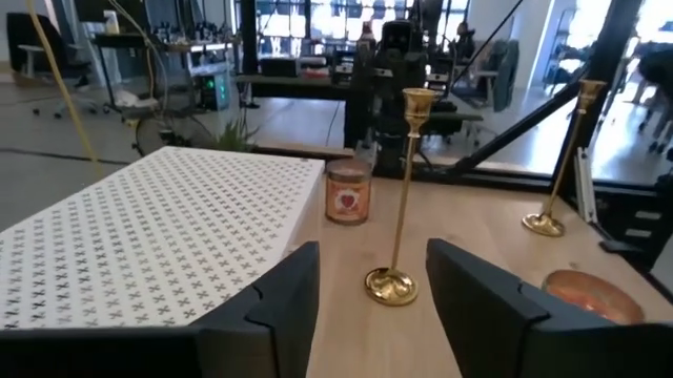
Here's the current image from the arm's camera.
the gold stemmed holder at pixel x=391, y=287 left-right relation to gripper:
right
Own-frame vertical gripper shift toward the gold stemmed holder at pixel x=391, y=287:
down
